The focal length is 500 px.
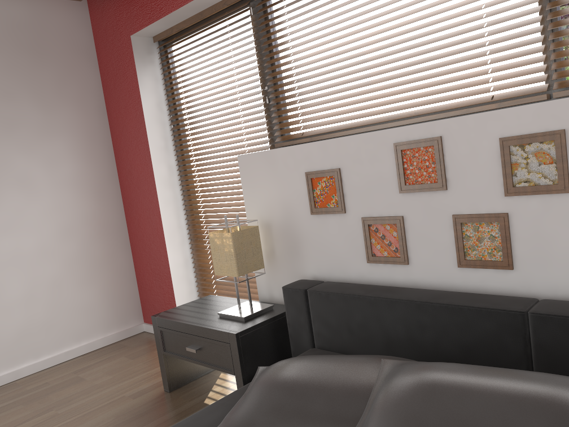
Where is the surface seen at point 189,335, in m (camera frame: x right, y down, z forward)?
(-0.46, 0.60, 2.44)

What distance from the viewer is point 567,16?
1796mm

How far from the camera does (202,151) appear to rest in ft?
11.1

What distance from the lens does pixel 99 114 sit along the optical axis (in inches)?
145

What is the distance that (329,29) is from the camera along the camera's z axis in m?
2.51

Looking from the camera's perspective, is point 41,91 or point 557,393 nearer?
point 557,393

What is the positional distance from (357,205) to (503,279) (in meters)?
0.66

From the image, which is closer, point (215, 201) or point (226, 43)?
point (226, 43)

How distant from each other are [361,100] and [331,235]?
2.17 ft

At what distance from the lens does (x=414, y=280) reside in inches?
79.9

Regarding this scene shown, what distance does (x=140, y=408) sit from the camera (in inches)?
100

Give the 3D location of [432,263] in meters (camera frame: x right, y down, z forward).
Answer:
(0.58, 0.20, 1.96)

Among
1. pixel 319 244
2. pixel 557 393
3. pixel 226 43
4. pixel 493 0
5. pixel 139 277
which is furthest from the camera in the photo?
pixel 139 277

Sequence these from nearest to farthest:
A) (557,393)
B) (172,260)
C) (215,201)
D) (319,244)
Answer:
(557,393)
(319,244)
(215,201)
(172,260)

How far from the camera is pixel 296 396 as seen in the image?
1.53m

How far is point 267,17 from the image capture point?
2760 mm

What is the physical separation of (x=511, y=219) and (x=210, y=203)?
6.66ft

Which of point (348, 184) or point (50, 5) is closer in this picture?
point (348, 184)

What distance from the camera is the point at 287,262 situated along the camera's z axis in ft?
8.26

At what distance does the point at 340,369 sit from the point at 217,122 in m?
1.96

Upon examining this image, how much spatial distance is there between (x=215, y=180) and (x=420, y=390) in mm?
2226

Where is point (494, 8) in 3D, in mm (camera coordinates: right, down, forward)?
(822, -800, 1960)

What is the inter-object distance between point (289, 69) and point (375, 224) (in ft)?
3.43
